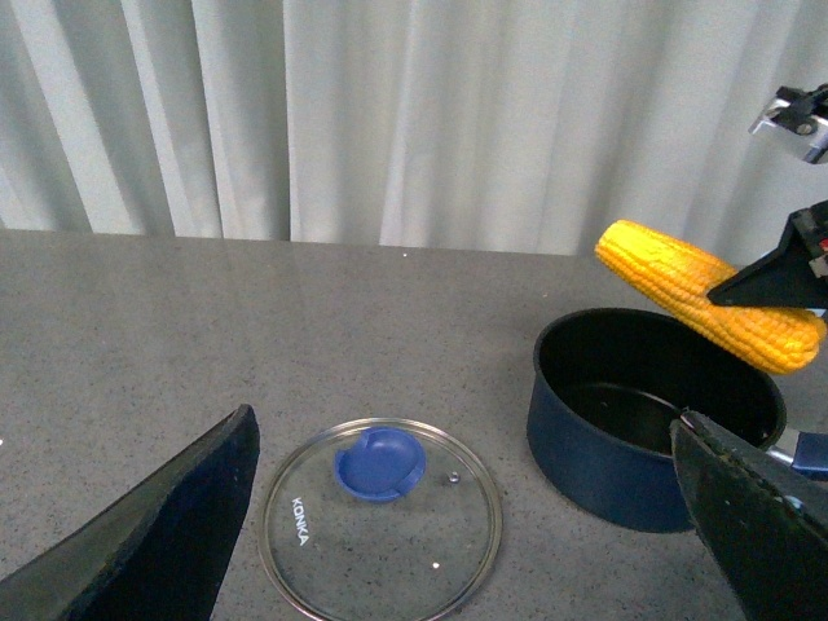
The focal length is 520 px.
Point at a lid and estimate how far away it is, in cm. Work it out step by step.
Location: (383, 516)
Edge pixels: (261, 520), (501, 520)
Apparent span = 501 - 261 = 240 px
True span ~ 16.3 cm
Depth = focal length * true span / apparent span = 520 * 16.3 / 240 = 35.3 cm
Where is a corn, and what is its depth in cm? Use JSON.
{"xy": [674, 272], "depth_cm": 34.4}
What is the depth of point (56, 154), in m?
0.728
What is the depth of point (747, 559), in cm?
8.0
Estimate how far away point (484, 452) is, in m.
0.410
